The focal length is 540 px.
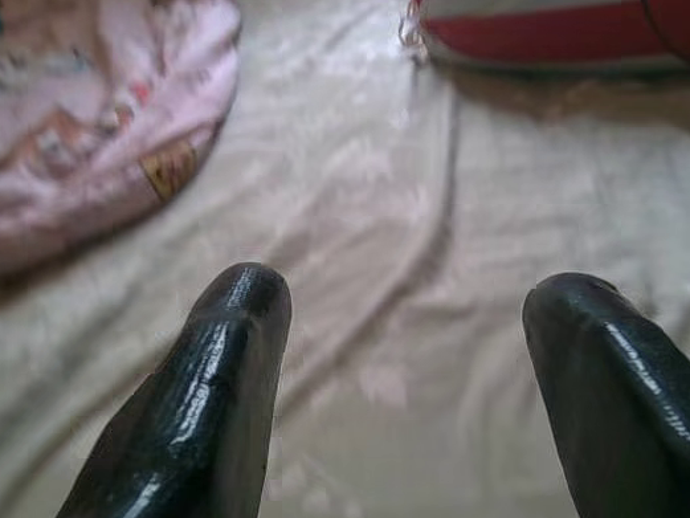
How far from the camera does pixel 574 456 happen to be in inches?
3.24

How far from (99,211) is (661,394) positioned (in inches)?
20.27

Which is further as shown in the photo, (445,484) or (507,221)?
(507,221)

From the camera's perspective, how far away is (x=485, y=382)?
1.135 feet

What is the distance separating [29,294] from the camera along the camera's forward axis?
1.491 ft

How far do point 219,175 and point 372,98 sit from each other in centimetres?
23.6

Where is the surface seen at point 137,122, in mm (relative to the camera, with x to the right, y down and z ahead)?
(-234, -153, 609)

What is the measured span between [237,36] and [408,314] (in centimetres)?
67.1

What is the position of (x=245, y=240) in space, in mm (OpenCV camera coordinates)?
(-91, -17, 490)

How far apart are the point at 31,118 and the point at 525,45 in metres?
0.629

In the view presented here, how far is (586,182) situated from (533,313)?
0.461m

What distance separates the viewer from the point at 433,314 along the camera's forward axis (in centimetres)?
39.7

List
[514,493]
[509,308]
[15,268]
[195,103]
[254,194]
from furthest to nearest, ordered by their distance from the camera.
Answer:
[195,103]
[254,194]
[15,268]
[509,308]
[514,493]

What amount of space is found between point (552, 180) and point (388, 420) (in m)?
0.310

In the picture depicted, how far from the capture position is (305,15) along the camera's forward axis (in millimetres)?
986

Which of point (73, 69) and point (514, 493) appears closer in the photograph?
point (514, 493)

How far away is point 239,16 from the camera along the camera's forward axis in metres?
0.919

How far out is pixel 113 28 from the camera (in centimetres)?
87.7

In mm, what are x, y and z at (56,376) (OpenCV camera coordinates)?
(-206, 84, 385)

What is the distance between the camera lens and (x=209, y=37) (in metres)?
0.787

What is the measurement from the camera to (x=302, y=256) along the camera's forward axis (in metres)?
0.464

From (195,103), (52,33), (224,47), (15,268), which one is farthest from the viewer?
(52,33)
